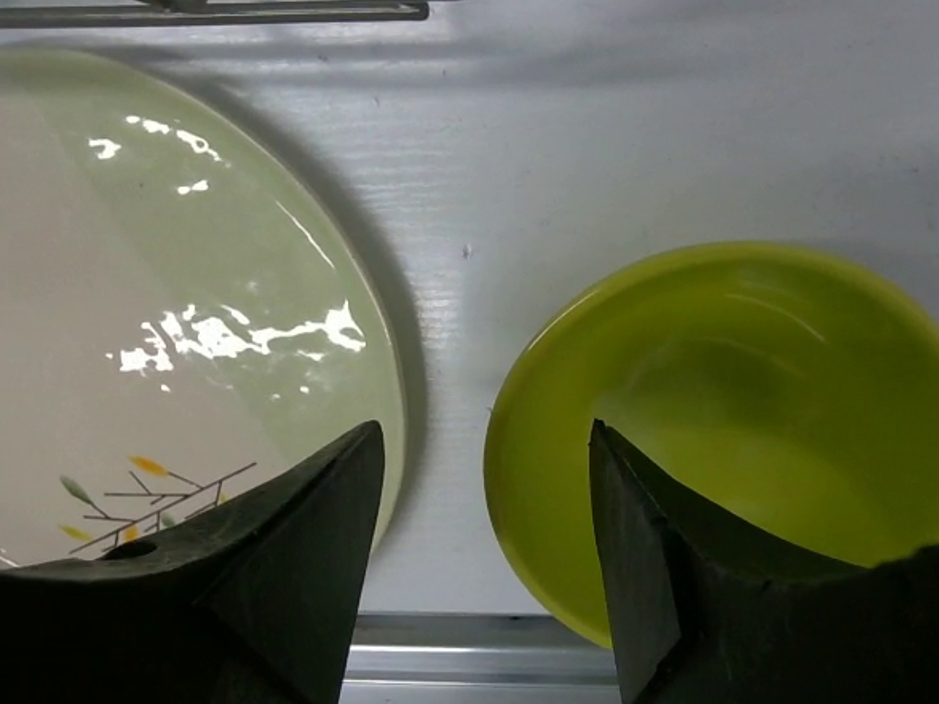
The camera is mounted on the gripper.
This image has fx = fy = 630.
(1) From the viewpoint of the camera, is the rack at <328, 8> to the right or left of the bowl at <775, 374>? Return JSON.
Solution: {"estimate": "left"}
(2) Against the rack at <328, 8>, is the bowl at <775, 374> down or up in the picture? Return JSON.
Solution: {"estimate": "down"}
